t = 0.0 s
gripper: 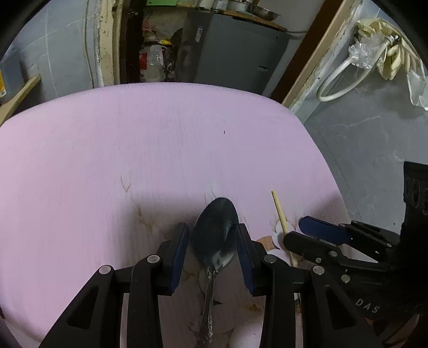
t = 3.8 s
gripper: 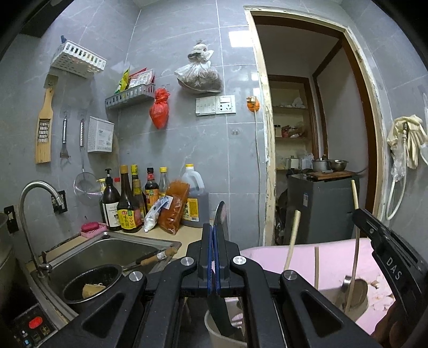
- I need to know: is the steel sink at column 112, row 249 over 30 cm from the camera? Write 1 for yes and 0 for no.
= 1
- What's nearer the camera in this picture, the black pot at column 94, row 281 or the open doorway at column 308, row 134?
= black pot
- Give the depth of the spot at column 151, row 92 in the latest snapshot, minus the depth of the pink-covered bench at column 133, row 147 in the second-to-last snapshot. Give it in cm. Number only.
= 51.6
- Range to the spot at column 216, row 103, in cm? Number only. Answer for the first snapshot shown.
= 18.4
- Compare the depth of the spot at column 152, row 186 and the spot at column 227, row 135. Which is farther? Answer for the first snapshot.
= spot at column 227, row 135
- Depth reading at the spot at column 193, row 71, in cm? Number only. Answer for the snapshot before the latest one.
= 74.3
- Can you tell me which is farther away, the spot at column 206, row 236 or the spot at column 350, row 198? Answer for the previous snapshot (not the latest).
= spot at column 350, row 198
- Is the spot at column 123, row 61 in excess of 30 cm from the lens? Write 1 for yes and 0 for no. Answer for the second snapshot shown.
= 1
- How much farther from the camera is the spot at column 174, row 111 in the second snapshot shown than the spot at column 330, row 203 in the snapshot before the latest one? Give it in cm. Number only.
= 51.9
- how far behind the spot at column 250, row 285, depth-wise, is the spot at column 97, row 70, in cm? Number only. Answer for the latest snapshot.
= 37.6
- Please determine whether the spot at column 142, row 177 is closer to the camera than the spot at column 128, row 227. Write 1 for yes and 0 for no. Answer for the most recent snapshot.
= 0
